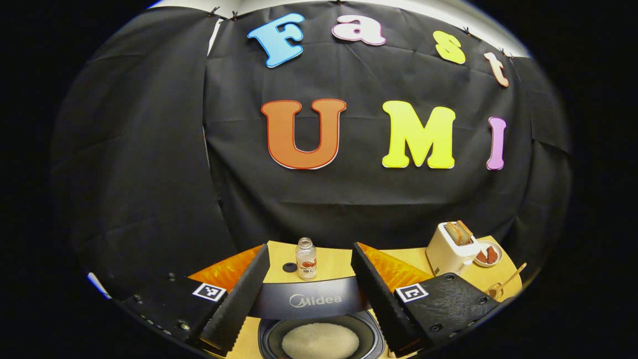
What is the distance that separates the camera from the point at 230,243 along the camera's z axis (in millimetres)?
734

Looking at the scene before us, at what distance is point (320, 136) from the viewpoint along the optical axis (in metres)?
0.62

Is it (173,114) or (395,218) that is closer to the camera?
(173,114)

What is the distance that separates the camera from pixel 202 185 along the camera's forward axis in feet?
1.96

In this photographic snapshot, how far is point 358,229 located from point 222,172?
2.076ft

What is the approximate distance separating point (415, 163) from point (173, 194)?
92.1 cm

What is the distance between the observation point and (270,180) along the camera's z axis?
0.67 m

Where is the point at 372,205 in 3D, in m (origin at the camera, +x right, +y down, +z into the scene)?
(0.211, 0.116, 0.664)

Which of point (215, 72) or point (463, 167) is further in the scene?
point (463, 167)

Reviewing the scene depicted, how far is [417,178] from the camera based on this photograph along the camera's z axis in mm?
627

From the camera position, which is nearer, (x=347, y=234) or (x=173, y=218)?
(x=173, y=218)

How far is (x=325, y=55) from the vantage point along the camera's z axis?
525mm

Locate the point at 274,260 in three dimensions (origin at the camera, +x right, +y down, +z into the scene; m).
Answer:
(-0.157, 0.330, 0.555)

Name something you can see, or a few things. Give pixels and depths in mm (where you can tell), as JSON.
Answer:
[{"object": "white toaster", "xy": [451, 248], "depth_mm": 381}, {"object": "rice cooker", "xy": [318, 328]}, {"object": "chopstick holder", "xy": [496, 291]}, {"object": "plate", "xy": [487, 255]}, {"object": "small bottle", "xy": [306, 258], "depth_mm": 431}, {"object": "lid", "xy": [310, 305]}]

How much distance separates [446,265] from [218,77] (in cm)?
113.3

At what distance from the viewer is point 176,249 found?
46.4 centimetres

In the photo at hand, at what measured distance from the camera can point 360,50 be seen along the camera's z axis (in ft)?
1.64

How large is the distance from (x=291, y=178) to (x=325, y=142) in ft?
0.66
